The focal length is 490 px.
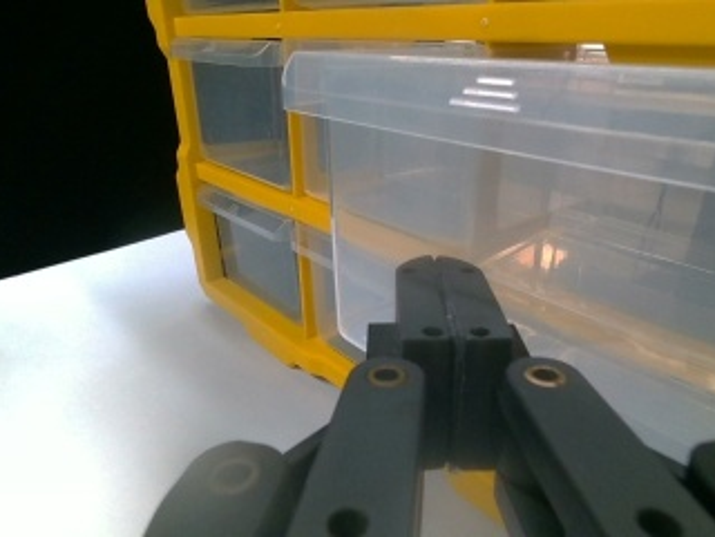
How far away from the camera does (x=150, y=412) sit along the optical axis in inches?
11.72

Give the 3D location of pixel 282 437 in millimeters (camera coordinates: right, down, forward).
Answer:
(-41, 94, 274)

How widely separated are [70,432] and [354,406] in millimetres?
282

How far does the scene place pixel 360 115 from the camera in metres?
0.133

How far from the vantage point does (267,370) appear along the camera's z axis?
13.00 inches

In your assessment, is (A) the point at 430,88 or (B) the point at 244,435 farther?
(B) the point at 244,435

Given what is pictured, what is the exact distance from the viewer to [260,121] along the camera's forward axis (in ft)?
0.952

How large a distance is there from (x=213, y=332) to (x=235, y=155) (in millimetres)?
137

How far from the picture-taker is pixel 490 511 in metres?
0.219

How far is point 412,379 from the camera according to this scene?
72mm

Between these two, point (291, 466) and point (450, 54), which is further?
point (450, 54)

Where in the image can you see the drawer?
(615, 224)

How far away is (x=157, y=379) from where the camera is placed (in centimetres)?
32.7

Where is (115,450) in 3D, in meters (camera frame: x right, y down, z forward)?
(-0.130, 0.098, 0.271)

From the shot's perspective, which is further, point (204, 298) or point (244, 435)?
point (204, 298)

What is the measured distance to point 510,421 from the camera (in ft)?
0.228

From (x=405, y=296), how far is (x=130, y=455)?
0.228m
